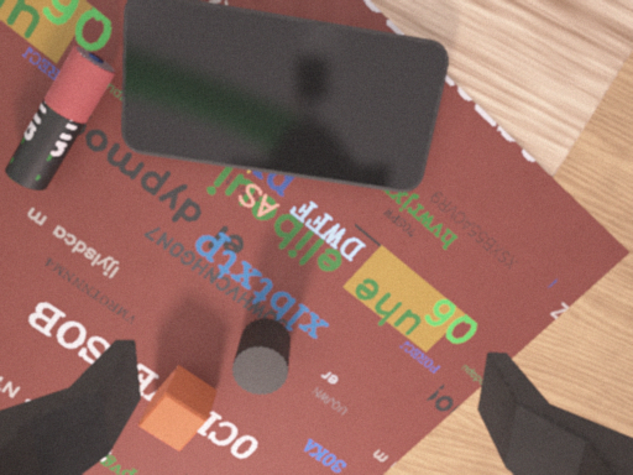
Operator: I'd like the distance from the camera to the battery at (59, 119).
Robot: 200 mm
Operator: Distance of the cap at (262, 356) from the lens?
Robot: 225 mm
Operator: Between the phone at (280, 93) and the spot at (453, 437), what's closest to the camera?
Robot: the phone at (280, 93)
Operator: Please tell me the depth of the cube at (178, 408) as seen from the camera.
Robot: 237 mm
Operator: Estimate how far from the lens the spot at (576, 146) is.
Robot: 850 mm
